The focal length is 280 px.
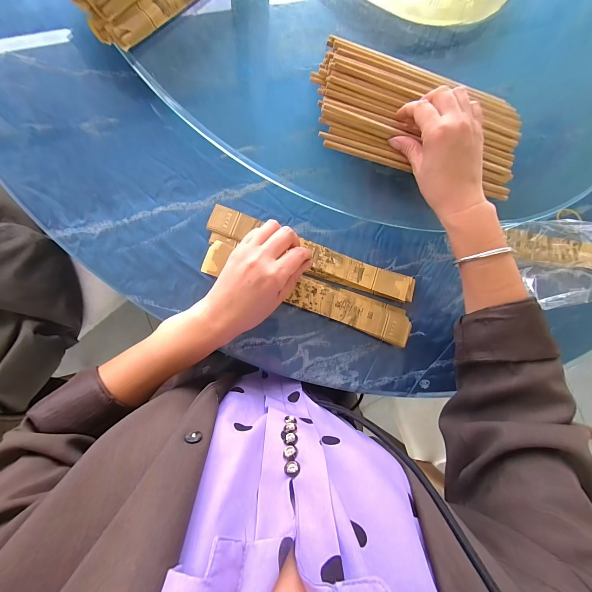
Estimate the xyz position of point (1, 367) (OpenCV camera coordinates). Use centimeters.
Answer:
(-47.5, 11.5, 45.0)

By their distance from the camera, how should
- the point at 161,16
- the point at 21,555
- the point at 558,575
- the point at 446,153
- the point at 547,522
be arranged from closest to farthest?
the point at 21,555 → the point at 558,575 → the point at 547,522 → the point at 446,153 → the point at 161,16

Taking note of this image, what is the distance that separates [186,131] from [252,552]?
414 mm

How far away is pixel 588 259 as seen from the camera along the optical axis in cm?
41.6

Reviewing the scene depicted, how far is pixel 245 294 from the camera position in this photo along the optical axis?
0.274m

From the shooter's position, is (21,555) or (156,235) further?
(156,235)

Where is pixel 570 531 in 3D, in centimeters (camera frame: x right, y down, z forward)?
(20.2, 17.3, 20.5)

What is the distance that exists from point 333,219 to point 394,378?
0.225 metres

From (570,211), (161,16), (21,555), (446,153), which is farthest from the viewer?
(570,211)

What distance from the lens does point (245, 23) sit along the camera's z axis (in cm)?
34.3

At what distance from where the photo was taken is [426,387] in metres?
0.372

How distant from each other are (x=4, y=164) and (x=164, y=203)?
0.171 meters

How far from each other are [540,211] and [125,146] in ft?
1.853

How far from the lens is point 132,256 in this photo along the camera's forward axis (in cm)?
32.6

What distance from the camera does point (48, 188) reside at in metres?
0.320

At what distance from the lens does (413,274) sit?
387 millimetres

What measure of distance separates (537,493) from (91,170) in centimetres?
54.4

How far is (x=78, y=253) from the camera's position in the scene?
1.042ft

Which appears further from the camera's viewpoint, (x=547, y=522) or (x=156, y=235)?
(x=156, y=235)

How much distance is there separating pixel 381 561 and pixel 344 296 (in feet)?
0.794

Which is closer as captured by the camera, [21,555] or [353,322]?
[21,555]

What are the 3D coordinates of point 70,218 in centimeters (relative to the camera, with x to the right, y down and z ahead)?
(-26.0, -8.9, 32.1)

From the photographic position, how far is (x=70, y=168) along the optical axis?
326mm
